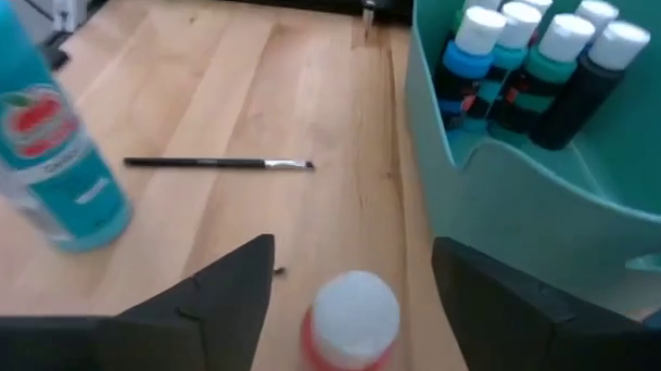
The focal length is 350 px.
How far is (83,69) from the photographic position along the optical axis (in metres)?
0.326

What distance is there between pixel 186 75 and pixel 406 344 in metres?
0.299

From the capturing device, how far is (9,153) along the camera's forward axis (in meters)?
0.148

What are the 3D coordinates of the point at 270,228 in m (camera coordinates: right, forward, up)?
(-0.040, 0.235, -0.029)

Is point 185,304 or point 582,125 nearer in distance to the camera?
point 185,304

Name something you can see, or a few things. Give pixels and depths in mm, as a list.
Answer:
- teal bin [547,204]: 129 mm

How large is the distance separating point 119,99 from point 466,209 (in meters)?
0.296

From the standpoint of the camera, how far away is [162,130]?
11.18 inches

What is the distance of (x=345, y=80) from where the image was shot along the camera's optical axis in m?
0.350

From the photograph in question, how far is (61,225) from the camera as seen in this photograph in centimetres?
18.9

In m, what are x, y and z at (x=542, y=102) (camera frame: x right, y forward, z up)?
(0.163, 0.271, 0.064)

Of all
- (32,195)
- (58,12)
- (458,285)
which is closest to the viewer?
(458,285)

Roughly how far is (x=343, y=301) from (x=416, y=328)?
11.6 cm

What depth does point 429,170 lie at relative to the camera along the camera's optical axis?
0.228 m

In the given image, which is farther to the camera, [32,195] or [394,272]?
[394,272]

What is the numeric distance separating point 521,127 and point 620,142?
0.073 m

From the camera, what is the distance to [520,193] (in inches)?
5.34

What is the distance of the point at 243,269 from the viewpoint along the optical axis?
0.077 m
